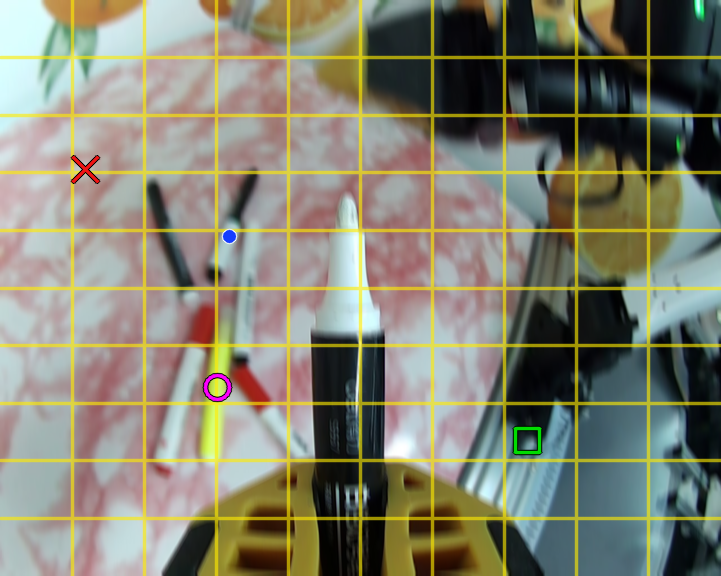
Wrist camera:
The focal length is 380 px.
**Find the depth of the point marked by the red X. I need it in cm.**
32.8 cm

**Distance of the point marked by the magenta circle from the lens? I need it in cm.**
27.4 cm

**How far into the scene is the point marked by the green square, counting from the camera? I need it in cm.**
36.8 cm

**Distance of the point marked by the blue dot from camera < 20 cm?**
No

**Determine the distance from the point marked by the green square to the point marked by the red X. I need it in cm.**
58.4 cm

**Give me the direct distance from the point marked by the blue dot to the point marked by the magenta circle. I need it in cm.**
14.3 cm

